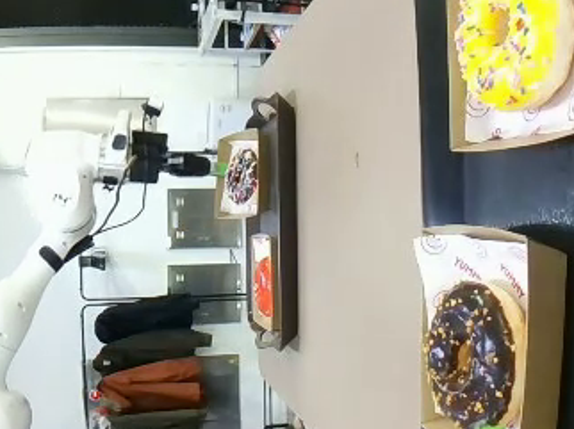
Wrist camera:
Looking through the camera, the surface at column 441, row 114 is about 17.8 in away.
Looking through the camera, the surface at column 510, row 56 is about 12.9 in away.
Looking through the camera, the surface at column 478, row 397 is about 14.3 in away.
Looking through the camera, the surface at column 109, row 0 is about 171.8 in away.
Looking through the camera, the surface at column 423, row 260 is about 16.9 in away.
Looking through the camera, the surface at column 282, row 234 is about 36.4 in away.
